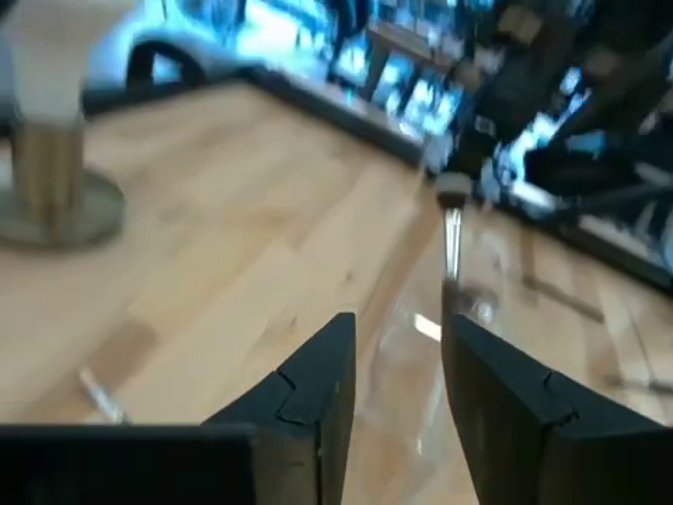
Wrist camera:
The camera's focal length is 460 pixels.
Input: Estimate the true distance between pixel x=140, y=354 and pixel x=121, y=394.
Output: 30 millimeters
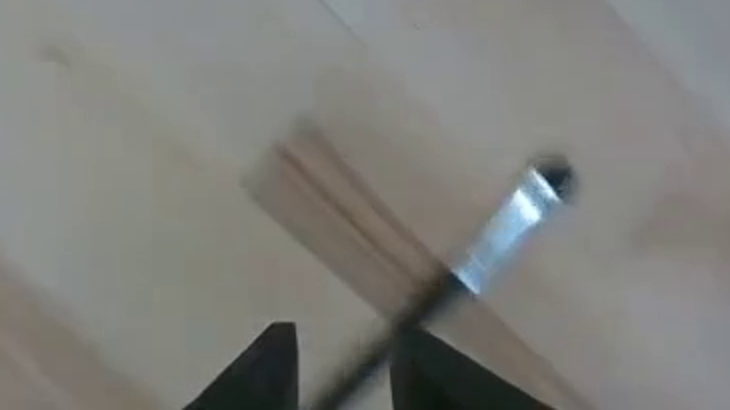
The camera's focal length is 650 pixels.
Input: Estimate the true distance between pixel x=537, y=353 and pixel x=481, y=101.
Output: 64 millimeters
